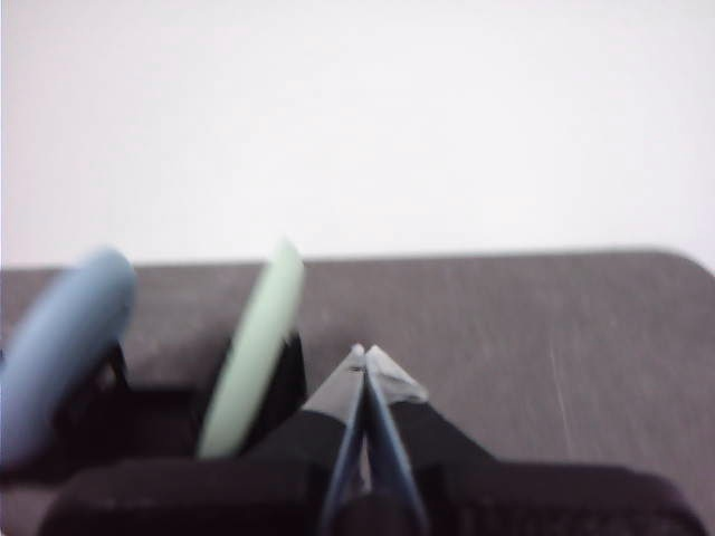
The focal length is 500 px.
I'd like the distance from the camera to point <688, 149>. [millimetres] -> 742 mm
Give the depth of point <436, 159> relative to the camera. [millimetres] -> 761 mm
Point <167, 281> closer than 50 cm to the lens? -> no
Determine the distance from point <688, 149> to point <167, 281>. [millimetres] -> 800 mm
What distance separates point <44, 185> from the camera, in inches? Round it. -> 31 in
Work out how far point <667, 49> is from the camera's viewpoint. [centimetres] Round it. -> 69 cm
